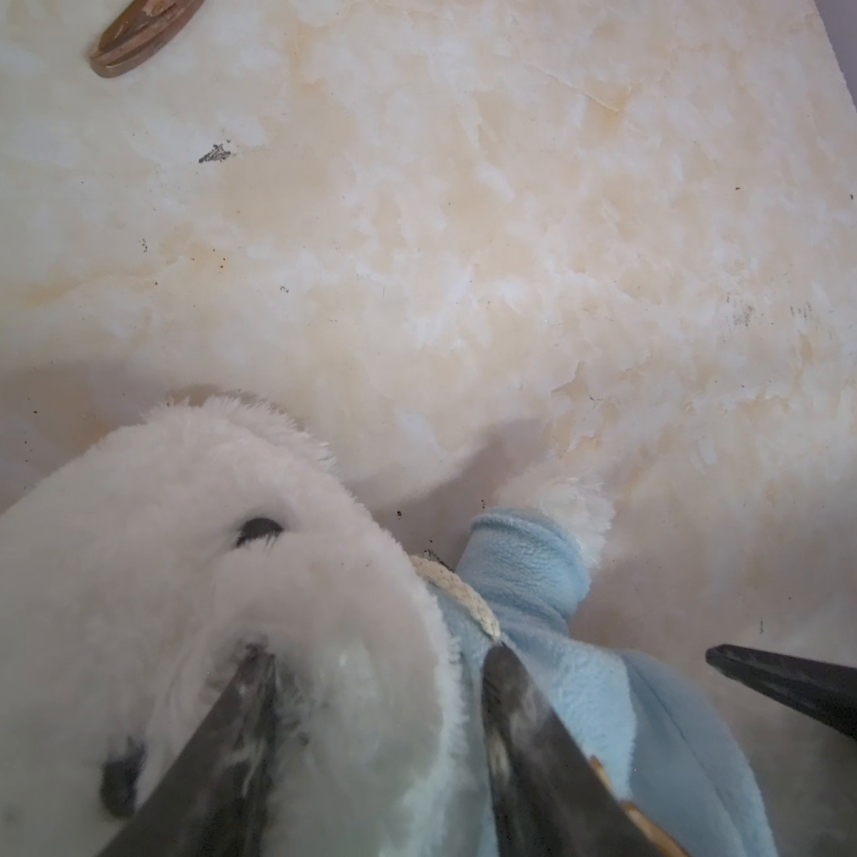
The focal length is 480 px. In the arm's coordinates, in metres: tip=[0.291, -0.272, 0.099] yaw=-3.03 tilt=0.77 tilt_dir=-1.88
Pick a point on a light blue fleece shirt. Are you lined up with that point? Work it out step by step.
Light blue fleece shirt: at (638, 718)
Spot straight below the gripper: (282, 611)
Offset right in the picture ≈ 0.091 m
Offset up in the picture ≈ -0.024 m
Picture right, in the arm's axes = (cos(yaw), sin(yaw)) = (cos(-3.03), sin(-3.03)) = (-0.994, -0.111)
Picture up, in the arm's axes = (-sin(yaw), cos(yaw)) = (0.111, -0.994)
Move = offset right × picture right + offset up × picture up = 0.091 × (-0.994, -0.111) + (-0.024) × (0.111, -0.994) = (-0.093, 0.014) m
Goal = tip + move = (0.291, -0.272) + (-0.093, 0.014) = (0.198, -0.258) m
Distance to move = √((-0.093)² + 0.014²) = 0.094 m
Lined up (within 0.02 m)? 0.094 ≥ 0.02, so no
